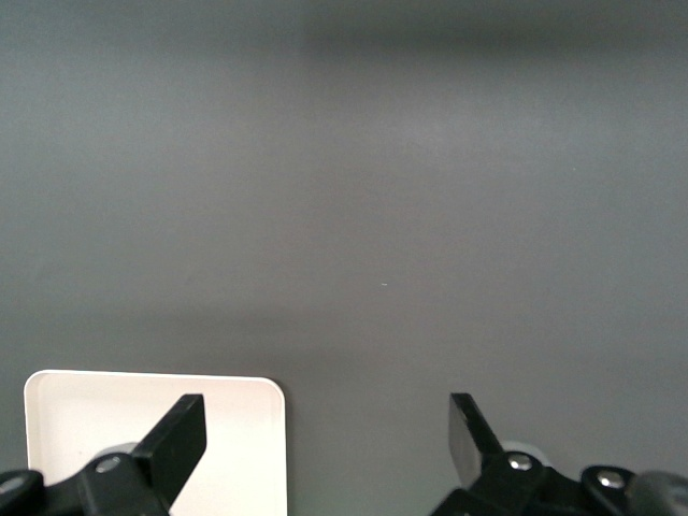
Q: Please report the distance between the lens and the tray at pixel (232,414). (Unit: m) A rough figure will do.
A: 0.59 meters
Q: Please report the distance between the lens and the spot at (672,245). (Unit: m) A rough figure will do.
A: 0.54 meters
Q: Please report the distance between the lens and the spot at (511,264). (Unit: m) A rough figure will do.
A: 0.55 meters
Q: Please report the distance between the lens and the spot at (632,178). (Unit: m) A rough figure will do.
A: 0.53 meters
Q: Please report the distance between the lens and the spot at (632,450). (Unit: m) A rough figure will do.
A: 0.58 meters
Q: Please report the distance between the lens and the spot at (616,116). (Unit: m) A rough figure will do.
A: 0.52 meters
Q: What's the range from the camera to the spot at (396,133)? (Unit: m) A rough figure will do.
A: 0.53 meters
